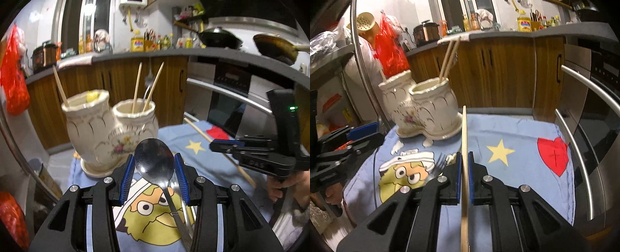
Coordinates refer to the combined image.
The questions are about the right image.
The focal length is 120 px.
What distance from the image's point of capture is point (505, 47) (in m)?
0.743

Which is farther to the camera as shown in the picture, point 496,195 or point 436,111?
point 436,111

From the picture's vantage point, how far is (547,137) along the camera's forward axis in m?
0.201

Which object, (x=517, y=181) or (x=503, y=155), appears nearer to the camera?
(x=517, y=181)

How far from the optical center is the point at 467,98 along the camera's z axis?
1.137 m

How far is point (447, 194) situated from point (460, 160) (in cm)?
4.2

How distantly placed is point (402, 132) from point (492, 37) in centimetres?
90.8

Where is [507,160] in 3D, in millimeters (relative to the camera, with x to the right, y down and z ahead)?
(73, 56, 187)

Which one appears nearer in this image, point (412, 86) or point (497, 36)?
point (412, 86)

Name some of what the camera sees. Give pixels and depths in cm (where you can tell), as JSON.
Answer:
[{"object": "cloth", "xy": [523, 135], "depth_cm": 21.4}, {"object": "chopstick", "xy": [464, 147]}]

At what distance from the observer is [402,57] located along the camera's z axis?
0.796m

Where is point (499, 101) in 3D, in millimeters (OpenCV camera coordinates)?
(343, -237, 1075)

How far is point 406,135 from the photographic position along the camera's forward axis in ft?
0.860

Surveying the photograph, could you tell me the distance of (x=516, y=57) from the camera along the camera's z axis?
76.7 cm

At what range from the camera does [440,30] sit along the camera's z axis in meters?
1.088

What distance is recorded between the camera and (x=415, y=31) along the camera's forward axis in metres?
0.851

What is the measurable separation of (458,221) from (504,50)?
1.023 m

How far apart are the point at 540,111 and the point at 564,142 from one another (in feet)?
2.373
